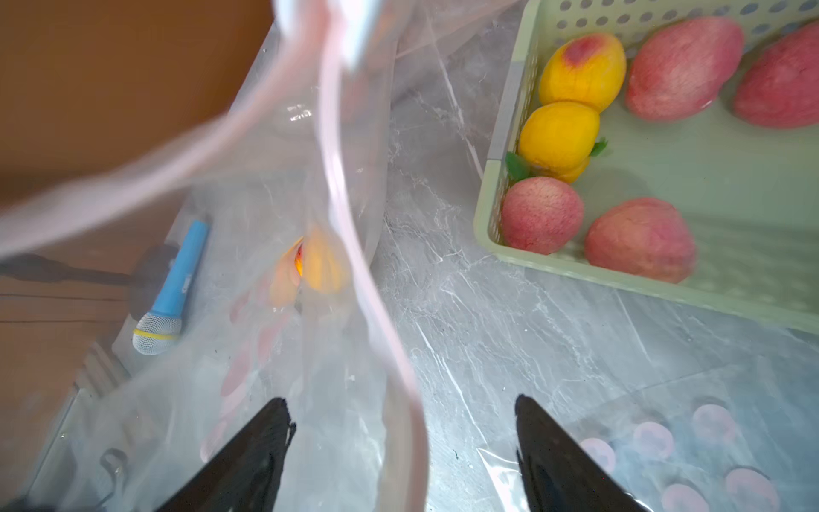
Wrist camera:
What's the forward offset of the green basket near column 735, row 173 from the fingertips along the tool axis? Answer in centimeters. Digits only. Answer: 16.7
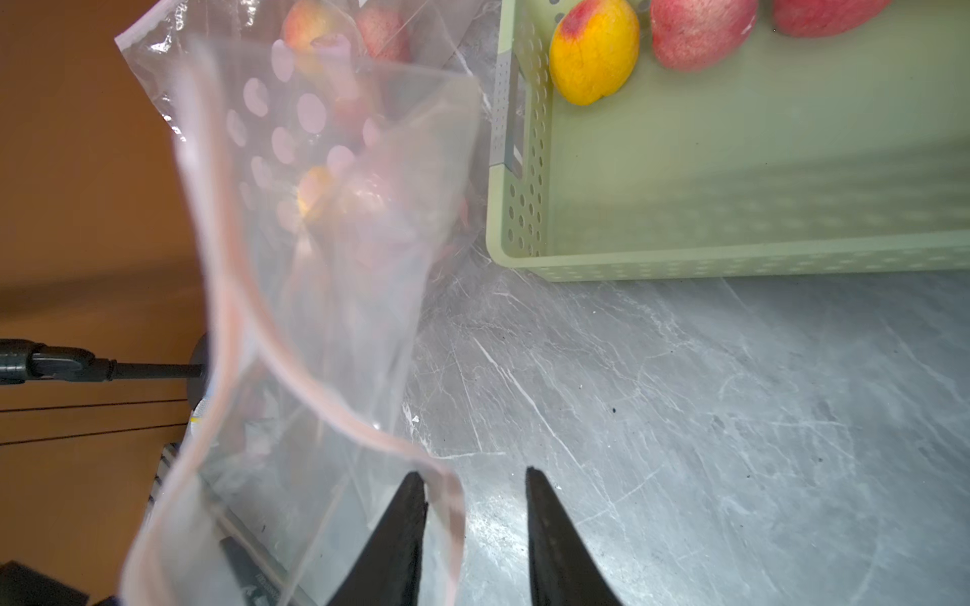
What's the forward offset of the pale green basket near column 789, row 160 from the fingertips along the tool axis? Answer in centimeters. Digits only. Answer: 16.3
